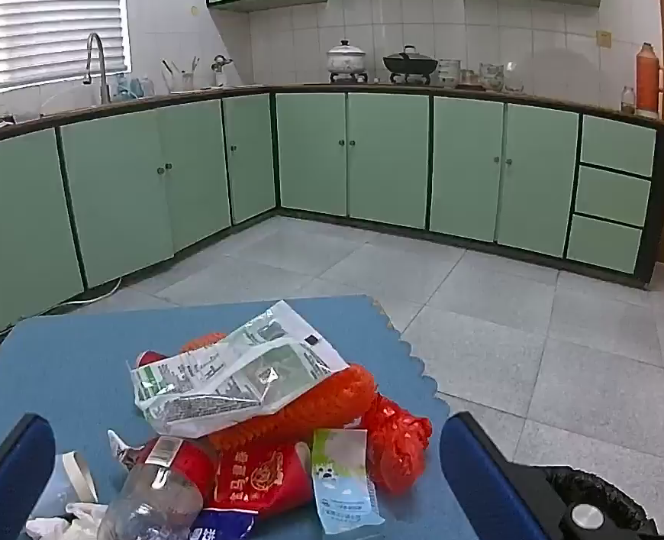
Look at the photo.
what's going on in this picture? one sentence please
a pile of rubbish, including a clear plastic bottle, plastic packaging and a red bag, sits on a table between two dark gripper fingers, with a tiled kitchen and a row of cabinets behind it.
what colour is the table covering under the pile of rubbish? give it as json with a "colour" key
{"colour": "blue"}
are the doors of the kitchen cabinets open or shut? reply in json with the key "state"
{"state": "shut"}
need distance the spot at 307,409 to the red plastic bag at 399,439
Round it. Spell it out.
Eight centimetres
